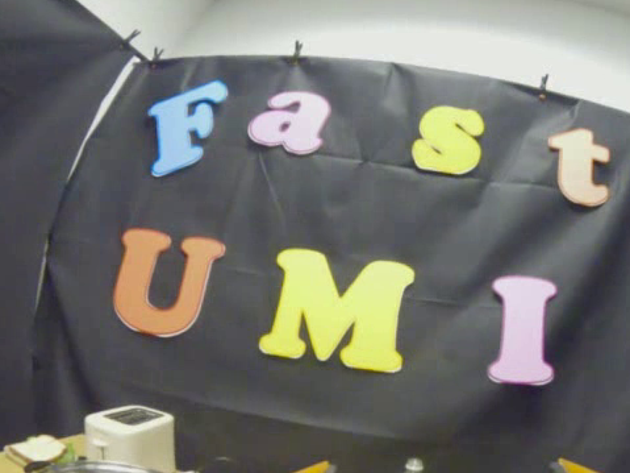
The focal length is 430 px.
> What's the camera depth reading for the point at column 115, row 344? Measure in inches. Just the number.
40.0
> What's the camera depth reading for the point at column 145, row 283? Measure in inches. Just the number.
42.3
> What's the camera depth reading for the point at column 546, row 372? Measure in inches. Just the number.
33.9
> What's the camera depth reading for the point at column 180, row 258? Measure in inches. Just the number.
43.3
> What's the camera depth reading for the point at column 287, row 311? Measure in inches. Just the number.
41.7
